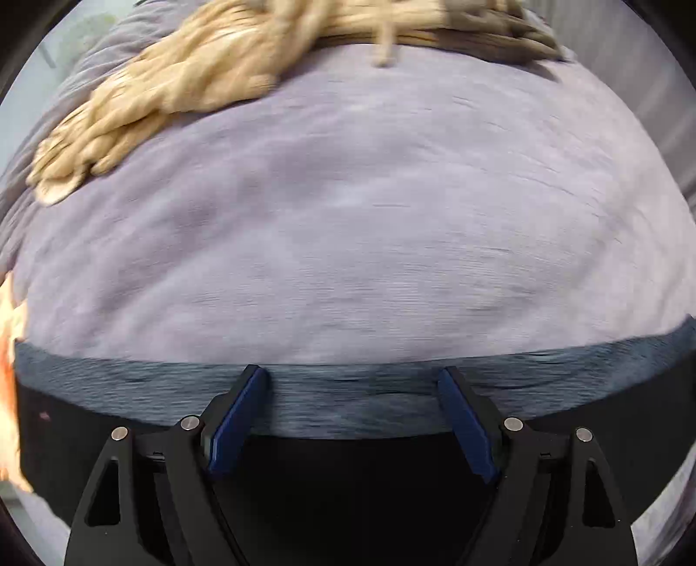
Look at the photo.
Q1. Tell me how far into the scene pixel column 355, row 102 sits, measured from the camera. Use inches. Number only.
A1. 5.6

Q2. Tell me how far into the scene pixel column 236, row 202 sits, measured from the camera. Use inches. Number only.
A2. 5.0

Q3. Tell me how far into the scene pixel column 553, row 302 sits, measured from the camera. Use inches. Number only.
A3. 4.1

Q4. Tell me how far into the scene pixel column 525, row 209 sits, measured from the camera. Use inches. Number only.
A4. 4.6

